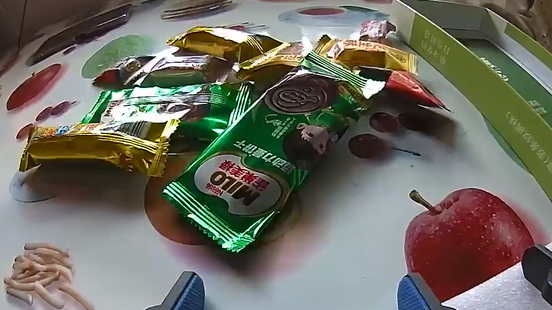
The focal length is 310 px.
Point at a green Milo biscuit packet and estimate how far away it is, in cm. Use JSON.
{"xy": [238, 184], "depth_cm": 13.6}
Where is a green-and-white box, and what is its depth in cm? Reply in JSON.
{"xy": [505, 72], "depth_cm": 23.3}
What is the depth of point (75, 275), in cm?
11.8
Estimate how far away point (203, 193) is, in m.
0.137
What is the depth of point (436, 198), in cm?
14.8
